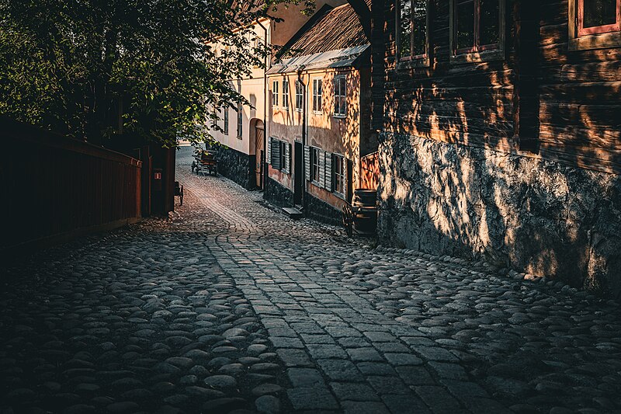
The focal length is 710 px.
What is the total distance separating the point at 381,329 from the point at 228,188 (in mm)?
30423

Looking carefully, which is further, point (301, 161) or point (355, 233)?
point (301, 161)

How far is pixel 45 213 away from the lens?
909 cm

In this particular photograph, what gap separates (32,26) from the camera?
13.2 m

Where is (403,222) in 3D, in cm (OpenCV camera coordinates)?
(163, 27, 1253)

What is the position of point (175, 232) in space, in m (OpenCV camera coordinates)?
(-2.83, 0.54, 15.02)

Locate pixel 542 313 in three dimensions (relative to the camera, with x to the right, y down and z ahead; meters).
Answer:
(2.09, 0.96, 6.42)

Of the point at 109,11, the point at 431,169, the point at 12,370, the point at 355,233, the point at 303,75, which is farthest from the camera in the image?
the point at 303,75

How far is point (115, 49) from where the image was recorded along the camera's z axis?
1423 centimetres

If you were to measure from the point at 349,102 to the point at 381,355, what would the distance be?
16037 mm

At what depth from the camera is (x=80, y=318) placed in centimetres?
577

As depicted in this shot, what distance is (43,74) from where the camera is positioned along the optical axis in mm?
13984

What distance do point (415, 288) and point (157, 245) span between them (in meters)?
5.22

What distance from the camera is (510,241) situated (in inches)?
339

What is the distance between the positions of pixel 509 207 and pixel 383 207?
5062 mm

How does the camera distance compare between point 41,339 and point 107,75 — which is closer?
point 41,339

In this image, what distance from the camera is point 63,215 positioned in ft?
32.7

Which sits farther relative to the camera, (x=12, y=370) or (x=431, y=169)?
(x=431, y=169)

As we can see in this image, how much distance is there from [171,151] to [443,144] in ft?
42.5

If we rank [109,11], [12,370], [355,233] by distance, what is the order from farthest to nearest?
[355,233]
[109,11]
[12,370]

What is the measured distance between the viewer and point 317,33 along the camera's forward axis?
27609mm

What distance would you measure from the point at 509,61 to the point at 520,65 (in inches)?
23.4

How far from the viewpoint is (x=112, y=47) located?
14.1 m
